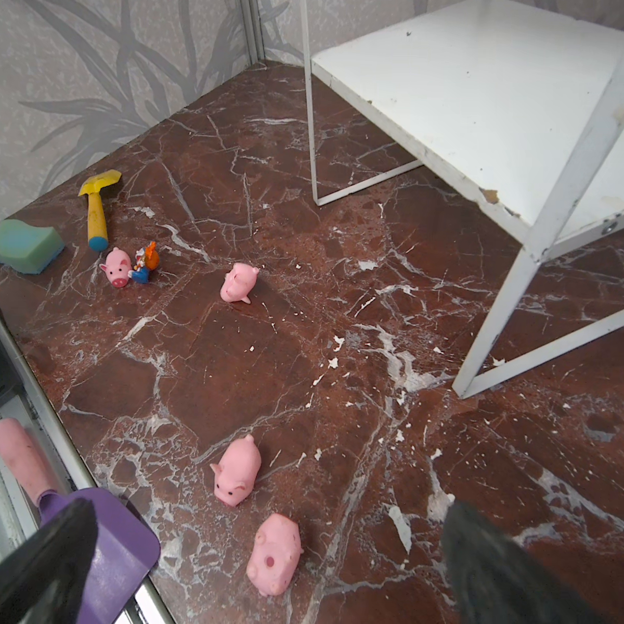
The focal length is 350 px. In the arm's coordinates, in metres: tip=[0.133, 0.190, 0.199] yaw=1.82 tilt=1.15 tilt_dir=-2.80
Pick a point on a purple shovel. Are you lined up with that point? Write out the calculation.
Purple shovel: at (112, 551)
Spot straight below the gripper: (315, 575)
Gap right in the picture: about -0.148 m
Gap up in the picture: about 0.015 m
Picture right, in the arm's axes = (cos(yaw), sin(yaw)) = (cos(1.82), sin(1.82)) = (-0.247, 0.969)
Picture up, in the arm's axes = (-sin(yaw), cos(yaw)) = (-0.969, -0.247)
Move = gap right * picture right + gap up * picture up = -0.148 * (-0.247, 0.969) + 0.015 * (-0.969, -0.247) = (0.022, -0.147) m
Goal = tip + move = (0.133, 0.190) + (0.022, -0.147) = (0.155, 0.043) m
Length of the move = sqrt(0.022^2 + (-0.147)^2) = 0.149 m
Lined up (within 0.02 m)? 0.149 >= 0.02, so no
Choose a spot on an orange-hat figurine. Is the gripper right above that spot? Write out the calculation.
Orange-hat figurine: at (150, 262)
Spot straight below the gripper: (315, 575)
Gap right in the picture: about -0.176 m
Gap up in the picture: about 0.302 m
Picture right, in the arm's axes = (cos(yaw), sin(yaw)) = (cos(1.82), sin(1.82)) = (-0.247, 0.969)
Picture up, in the arm's axes = (-sin(yaw), cos(yaw)) = (-0.969, -0.247)
Move = gap right * picture right + gap up * picture up = -0.176 * (-0.247, 0.969) + 0.302 * (-0.969, -0.247) = (-0.249, -0.245) m
Goal = tip + move = (0.133, 0.190) + (-0.249, -0.245) = (-0.116, -0.055) m
Length of the move = sqrt((-0.249)^2 + (-0.245)^2) = 0.349 m
Lined up (within 0.02 m)? 0.349 >= 0.02, so no
